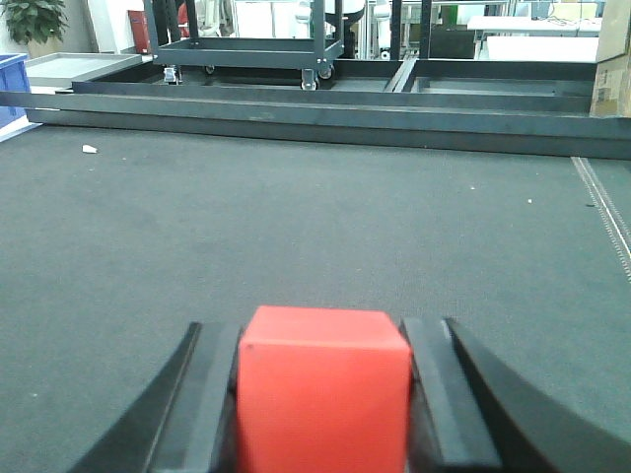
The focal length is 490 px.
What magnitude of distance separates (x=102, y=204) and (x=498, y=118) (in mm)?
728

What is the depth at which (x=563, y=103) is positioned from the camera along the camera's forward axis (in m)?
1.09

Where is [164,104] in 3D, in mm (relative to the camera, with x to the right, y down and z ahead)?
(-343, -258, 1101)

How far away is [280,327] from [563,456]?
0.176 ft

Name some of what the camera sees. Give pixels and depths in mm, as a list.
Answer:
- raised dark rail (315, 112): 1016 mm
- magnetic block (324, 395): 91 mm

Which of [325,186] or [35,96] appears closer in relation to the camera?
[325,186]

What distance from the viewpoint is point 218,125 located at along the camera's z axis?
108.8 centimetres

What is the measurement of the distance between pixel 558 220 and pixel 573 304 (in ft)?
0.66

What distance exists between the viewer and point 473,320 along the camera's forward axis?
54.0cm

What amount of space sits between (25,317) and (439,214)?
0.57 metres

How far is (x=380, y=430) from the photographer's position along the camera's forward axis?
9.2 centimetres

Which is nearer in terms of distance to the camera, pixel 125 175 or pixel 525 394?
pixel 525 394

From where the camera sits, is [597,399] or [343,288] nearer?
[597,399]

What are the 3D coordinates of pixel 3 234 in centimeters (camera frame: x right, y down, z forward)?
(-47.6, 2.2, 74.8)

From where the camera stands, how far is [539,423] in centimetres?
7.2

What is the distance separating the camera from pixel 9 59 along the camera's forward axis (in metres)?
1.32

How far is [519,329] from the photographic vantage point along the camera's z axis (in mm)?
527

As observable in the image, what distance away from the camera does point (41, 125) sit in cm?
122.2
